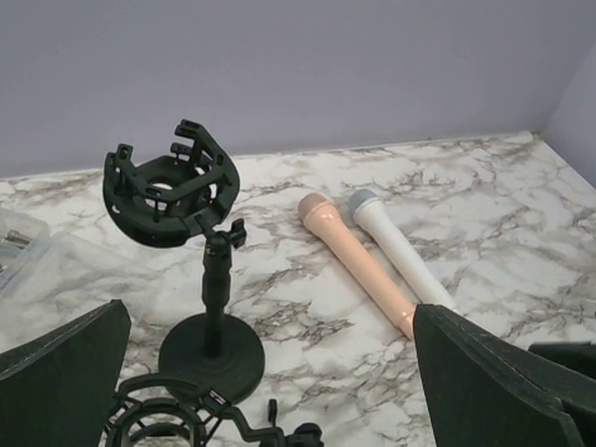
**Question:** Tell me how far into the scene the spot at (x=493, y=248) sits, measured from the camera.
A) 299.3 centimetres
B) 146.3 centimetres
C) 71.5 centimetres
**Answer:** C

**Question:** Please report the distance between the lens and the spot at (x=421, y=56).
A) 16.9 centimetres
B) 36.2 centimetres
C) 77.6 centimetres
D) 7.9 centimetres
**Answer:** C

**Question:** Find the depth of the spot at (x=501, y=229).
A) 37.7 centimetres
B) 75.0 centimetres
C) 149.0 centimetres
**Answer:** B

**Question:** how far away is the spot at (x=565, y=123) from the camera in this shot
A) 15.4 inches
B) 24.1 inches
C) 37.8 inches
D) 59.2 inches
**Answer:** C

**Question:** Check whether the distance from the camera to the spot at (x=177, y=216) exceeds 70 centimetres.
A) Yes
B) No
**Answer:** B

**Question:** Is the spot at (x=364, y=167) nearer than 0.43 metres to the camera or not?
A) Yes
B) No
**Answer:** B

